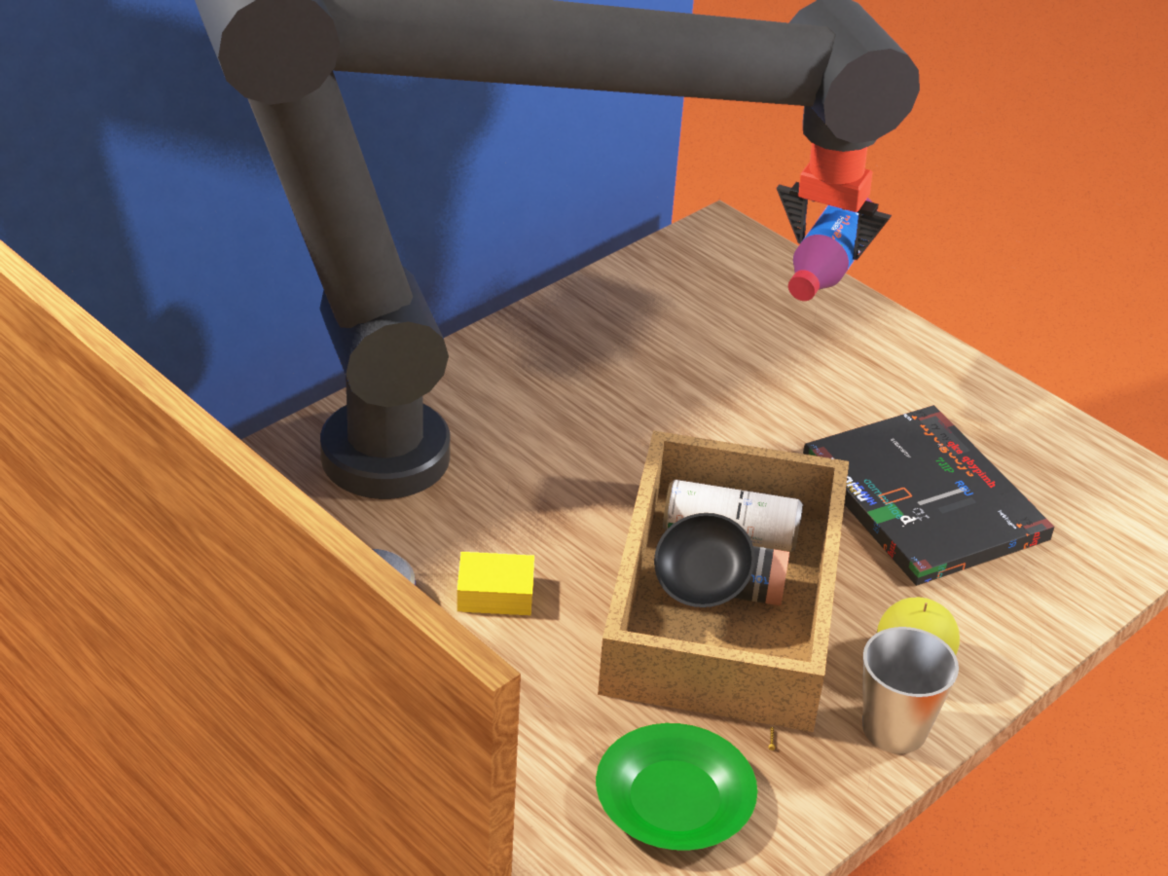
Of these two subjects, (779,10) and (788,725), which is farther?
(779,10)

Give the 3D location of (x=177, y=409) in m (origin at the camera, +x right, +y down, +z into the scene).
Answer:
(-0.258, -0.018, 1.185)

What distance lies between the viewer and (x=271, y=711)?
1262 millimetres

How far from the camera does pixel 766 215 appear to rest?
3604 mm

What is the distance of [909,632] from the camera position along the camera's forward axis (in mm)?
1684

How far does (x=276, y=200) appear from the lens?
195.8 centimetres

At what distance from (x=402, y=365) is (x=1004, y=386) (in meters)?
0.72

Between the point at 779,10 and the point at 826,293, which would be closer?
the point at 826,293

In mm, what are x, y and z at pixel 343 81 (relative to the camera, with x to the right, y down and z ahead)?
(-250, -370, 1940)

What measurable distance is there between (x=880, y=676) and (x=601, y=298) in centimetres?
67.7

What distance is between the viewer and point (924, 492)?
1.94 m

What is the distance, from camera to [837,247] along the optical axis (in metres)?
1.95

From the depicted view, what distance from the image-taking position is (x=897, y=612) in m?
1.74

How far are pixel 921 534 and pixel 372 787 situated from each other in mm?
851

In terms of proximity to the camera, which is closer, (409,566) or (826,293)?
(409,566)

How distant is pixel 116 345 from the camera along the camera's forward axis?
4.043 ft

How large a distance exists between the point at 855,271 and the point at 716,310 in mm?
1333
